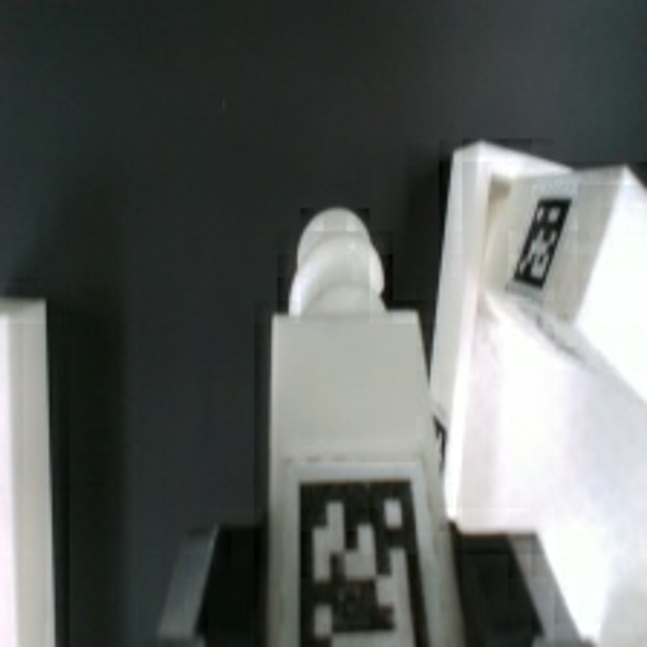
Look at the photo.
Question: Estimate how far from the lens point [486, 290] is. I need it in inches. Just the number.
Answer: 8.5

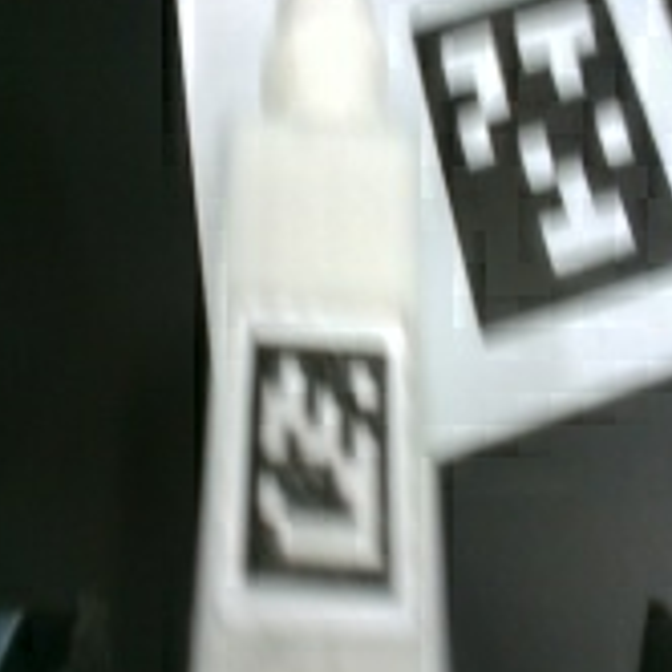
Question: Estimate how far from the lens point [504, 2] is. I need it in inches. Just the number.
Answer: 6.0

